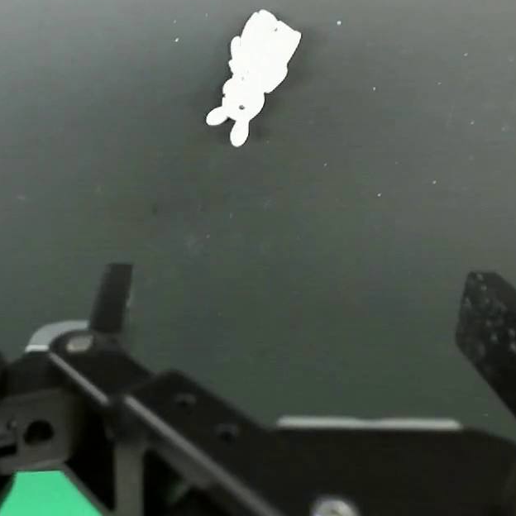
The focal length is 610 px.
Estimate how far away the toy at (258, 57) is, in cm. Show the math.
True size ~ 9.3 cm
Endpoints: (217, 125), (281, 21)
Apparent size = sqrt((281 - 217)**2 + (125 - 21)**2) = 122 px
Distance = focal length * true size / apparent size = 610 * 9.3 / 122 = 46.5 cm
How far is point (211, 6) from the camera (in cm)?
44.8
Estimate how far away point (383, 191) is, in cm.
52.0
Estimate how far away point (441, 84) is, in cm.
47.2
